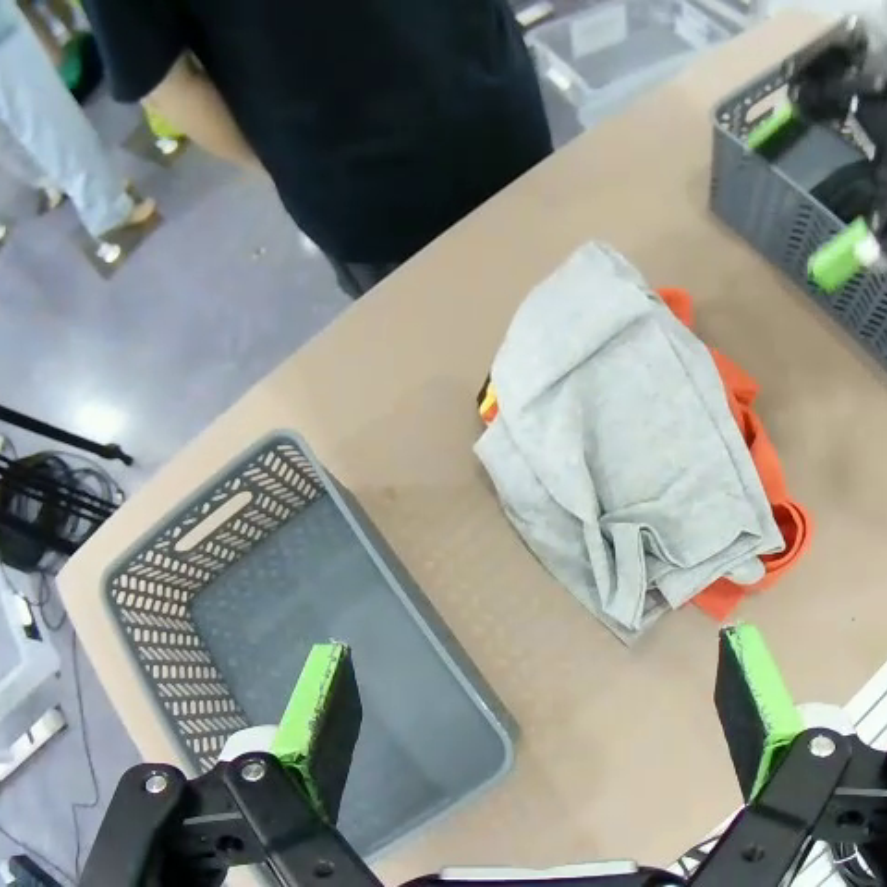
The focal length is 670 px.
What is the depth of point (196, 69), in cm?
54.3
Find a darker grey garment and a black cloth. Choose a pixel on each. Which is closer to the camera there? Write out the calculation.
Darker grey garment: pixel (612, 453), depth ~ 49.6 cm
Black cloth: pixel (387, 111), depth ~ 61.4 cm
Comparison: 49.6 < 61.4
Closer: darker grey garment
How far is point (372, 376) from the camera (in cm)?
63.7
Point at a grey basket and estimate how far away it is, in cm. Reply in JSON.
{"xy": [272, 564], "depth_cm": 58.7}
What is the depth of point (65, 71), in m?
2.092
